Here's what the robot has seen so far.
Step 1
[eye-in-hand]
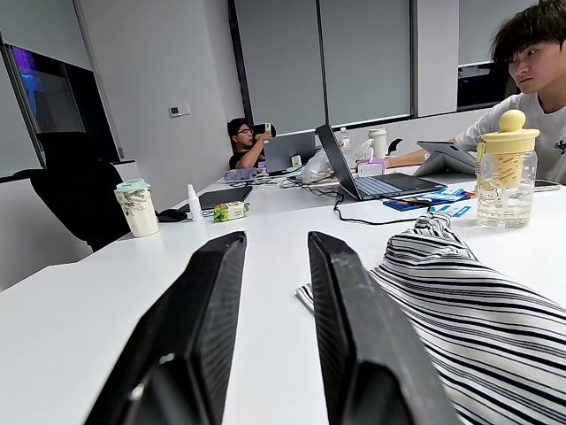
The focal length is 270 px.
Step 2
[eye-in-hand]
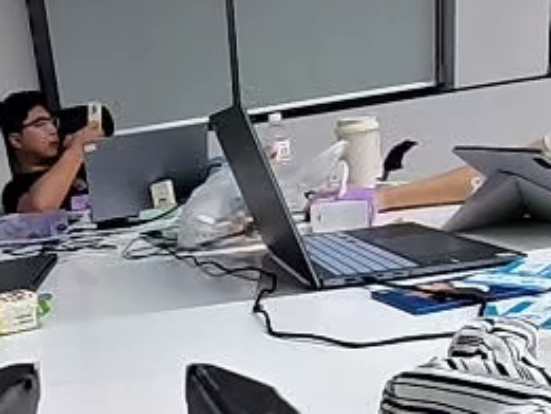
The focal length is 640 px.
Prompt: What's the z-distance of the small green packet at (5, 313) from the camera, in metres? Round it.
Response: 0.70

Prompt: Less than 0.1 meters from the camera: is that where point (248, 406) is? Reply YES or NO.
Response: YES

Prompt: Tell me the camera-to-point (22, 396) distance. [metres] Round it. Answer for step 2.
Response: 0.08

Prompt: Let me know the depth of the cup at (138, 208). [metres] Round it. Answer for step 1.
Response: 0.69

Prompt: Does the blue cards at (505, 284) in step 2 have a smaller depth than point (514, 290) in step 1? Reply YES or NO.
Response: NO

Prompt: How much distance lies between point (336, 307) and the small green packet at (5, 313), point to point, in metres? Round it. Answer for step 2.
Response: 0.38

